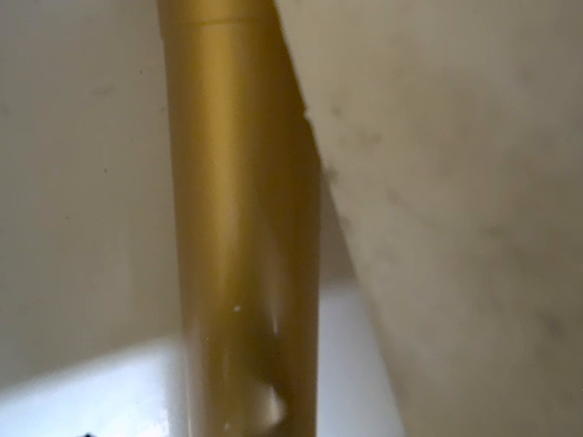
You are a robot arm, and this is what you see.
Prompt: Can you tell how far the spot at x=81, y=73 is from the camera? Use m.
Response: about 0.113 m

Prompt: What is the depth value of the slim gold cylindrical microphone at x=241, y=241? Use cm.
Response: about 8.7 cm

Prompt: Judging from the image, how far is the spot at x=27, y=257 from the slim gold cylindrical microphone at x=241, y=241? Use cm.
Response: about 6.7 cm

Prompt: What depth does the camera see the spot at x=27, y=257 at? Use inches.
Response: about 4.4 in

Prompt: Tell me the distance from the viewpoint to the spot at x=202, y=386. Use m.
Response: about 0.097 m

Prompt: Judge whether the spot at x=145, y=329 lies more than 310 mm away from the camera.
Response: no

